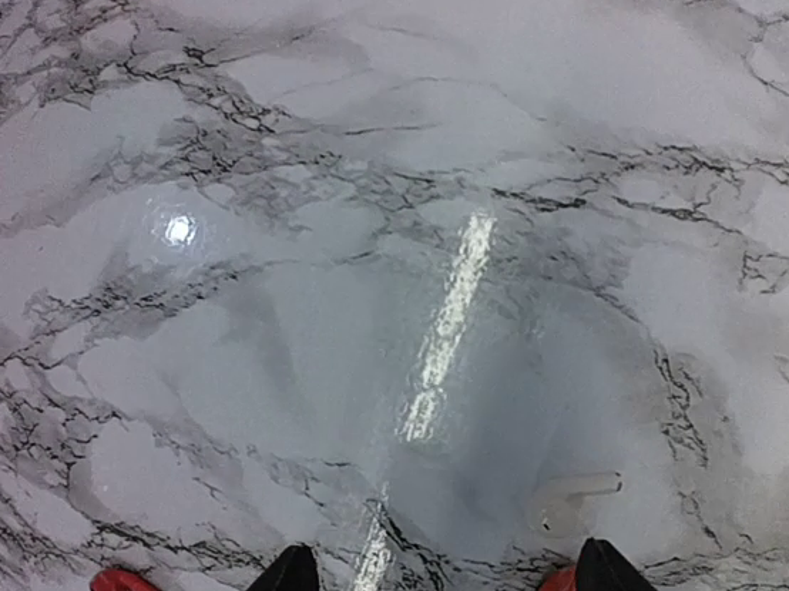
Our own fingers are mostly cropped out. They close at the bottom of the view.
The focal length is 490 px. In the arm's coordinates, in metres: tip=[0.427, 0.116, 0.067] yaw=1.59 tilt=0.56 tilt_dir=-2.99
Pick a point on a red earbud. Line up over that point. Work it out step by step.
Red earbud: at (111, 583)
Going straight down, the gripper lands at: (461, 504)
Gap right in the picture: about -0.139 m
Gap up in the picture: about -0.046 m
Picture right, in the arm's axes = (cos(yaw), sin(yaw)) = (cos(1.59), sin(1.59)) = (-0.019, 1.000)
Picture up, in the arm's axes = (-sin(yaw), cos(yaw)) = (-1.000, -0.019)
Move = gap right * picture right + gap up * picture up = -0.139 * (-0.019, 1.000) + (-0.046) * (-1.000, -0.019) = (0.049, -0.138) m
Target = tip + move = (0.427, 0.116) + (0.049, -0.138) = (0.476, -0.022) m
Distance to move = sqrt(0.049^2 + (-0.138)^2) = 0.146 m
Already lined up (within 0.02 m)? 0.146 >= 0.02, so no
